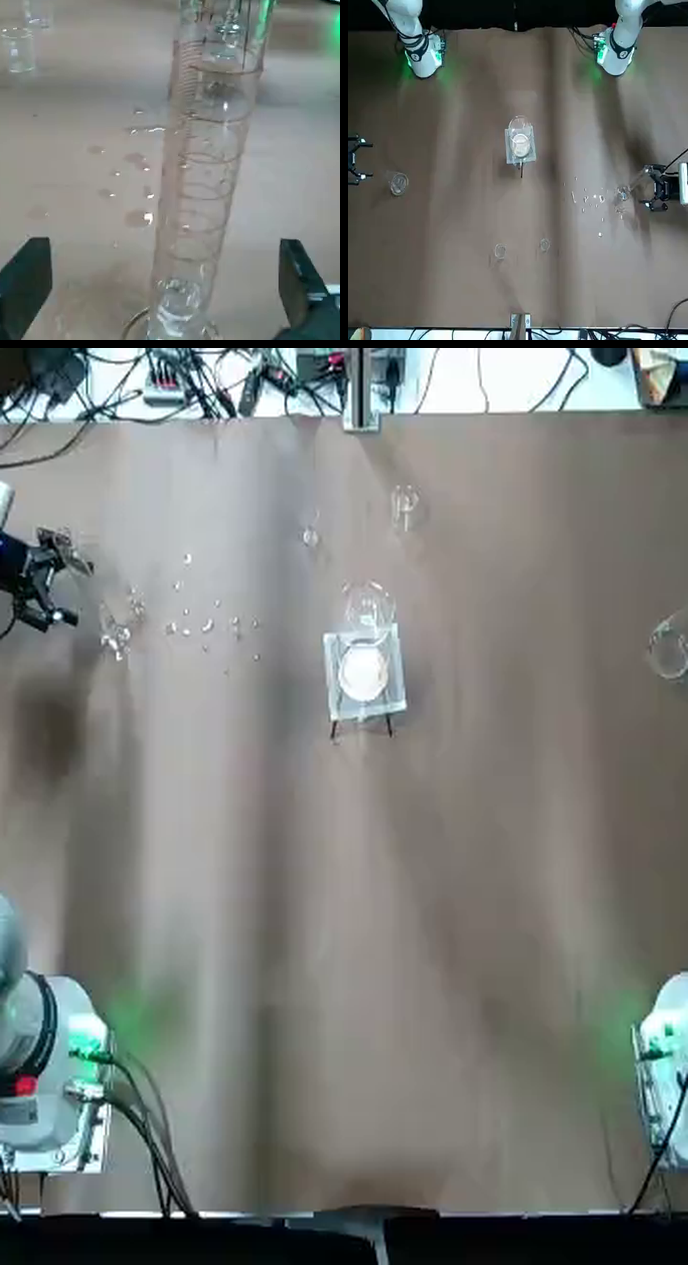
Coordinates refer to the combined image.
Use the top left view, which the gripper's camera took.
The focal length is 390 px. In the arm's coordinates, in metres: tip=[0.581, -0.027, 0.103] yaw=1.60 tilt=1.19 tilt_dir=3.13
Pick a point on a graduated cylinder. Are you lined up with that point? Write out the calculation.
Graduated cylinder: pixel (206, 143)
Where the gripper would land, going straight down: (160, 325)
Gap right in the picture ≈ 0.011 m
Gap up in the picture ≈ 0.006 m
Picture right, in the arm's axes = (cos(yaw), sin(yaw)) = (cos(1.60), sin(1.60)) = (-0.029, 1.000)
Picture up, in the arm's axes = (-sin(yaw), cos(yaw)) = (-1.000, -0.029)
Move = gap right · picture right + gap up · picture up = 0.011 · (-0.029, 1.000) + 0.006 · (-1.000, -0.029) = (-0.006, 0.011) m
Target = tip + move = (0.581, -0.027) + (-0.006, 0.011) = (0.575, -0.016) m
Distance to move = √((-0.006)² + 0.011²) = 0.013 m
Lined up (within 0.02 m)? 0.013 < 0.02, so yes
